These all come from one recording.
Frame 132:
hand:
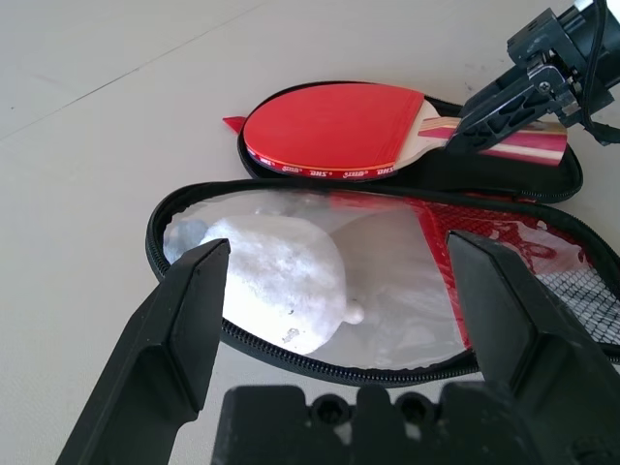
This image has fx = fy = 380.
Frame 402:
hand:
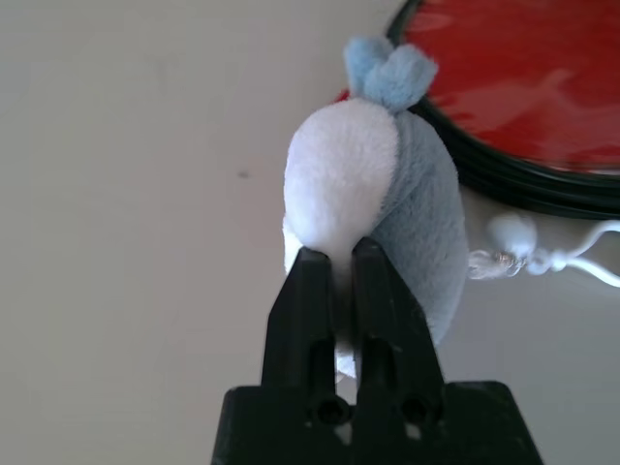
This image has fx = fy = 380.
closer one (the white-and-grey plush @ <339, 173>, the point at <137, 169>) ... the white-and-grey plush @ <339, 173>
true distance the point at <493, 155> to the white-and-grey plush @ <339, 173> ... 8.9 centimetres
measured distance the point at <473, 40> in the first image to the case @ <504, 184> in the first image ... 25.9 centimetres
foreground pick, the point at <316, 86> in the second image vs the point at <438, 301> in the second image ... the point at <438, 301> in the second image
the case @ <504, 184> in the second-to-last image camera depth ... 27.5 centimetres
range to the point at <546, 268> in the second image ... 15.7 centimetres
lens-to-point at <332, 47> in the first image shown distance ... 44.3 centimetres
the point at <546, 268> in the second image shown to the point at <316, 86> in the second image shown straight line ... 15.0 centimetres
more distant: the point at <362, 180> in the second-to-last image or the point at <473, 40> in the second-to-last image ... the point at <473, 40> in the second-to-last image
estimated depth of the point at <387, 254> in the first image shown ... 25.5 centimetres
